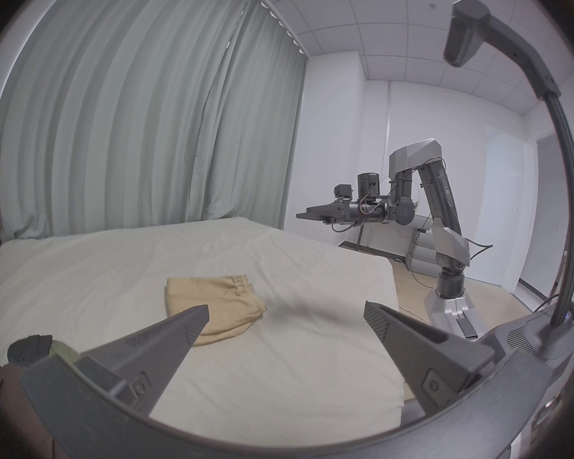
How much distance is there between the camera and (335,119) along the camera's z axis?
74.52 inches

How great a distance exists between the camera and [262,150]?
1.722m

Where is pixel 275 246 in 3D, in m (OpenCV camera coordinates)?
(-0.072, 0.105, 1.022)

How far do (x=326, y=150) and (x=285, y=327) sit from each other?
2.109 meters

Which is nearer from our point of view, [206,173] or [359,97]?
[206,173]

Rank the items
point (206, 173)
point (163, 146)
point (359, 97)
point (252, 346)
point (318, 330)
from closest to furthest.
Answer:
point (252, 346), point (318, 330), point (163, 146), point (206, 173), point (359, 97)

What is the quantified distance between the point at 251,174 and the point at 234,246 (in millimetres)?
1014

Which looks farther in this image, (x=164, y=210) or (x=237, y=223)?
(x=237, y=223)

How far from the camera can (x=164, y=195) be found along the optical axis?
103.5cm

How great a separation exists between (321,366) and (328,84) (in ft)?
9.283

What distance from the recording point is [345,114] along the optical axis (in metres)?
1.833

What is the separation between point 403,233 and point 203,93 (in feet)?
9.775

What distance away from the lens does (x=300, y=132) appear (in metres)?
2.090

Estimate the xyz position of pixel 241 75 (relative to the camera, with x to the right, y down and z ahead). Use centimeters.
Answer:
(-41.0, -141.5, 115.0)

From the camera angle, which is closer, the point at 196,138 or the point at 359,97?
the point at 196,138

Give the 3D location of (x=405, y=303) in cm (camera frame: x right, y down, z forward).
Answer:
(114.2, 71.9, 134.0)

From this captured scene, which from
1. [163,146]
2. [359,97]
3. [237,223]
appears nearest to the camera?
[163,146]

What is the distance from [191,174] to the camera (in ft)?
3.781

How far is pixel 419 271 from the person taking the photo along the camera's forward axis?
1937mm

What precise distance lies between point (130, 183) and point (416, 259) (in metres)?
3.066

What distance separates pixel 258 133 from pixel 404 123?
233.2 cm

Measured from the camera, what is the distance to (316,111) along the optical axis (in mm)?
1958

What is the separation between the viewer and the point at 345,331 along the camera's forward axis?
16.72 inches
